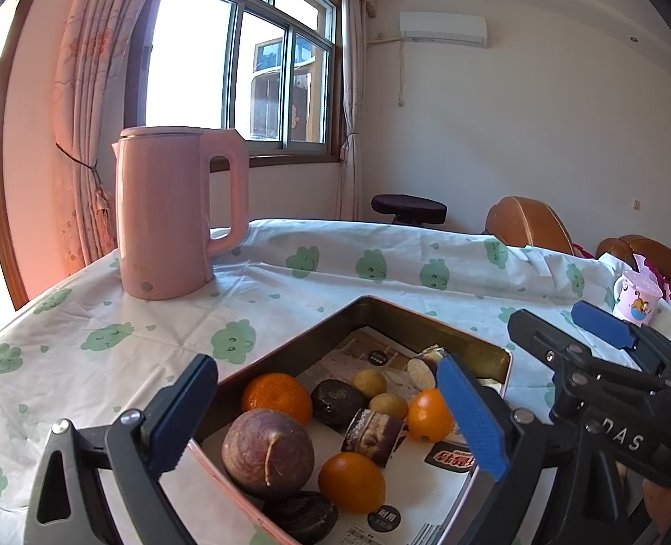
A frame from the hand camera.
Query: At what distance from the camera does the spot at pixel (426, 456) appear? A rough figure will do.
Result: 15 cm
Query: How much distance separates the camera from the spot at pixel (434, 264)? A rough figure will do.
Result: 39 cm
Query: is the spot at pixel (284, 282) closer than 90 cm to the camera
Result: yes
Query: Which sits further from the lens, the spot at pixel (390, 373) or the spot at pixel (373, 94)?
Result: the spot at pixel (373, 94)
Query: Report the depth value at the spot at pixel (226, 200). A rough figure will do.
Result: 130 cm
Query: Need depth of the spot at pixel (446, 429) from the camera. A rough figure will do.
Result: 16 cm
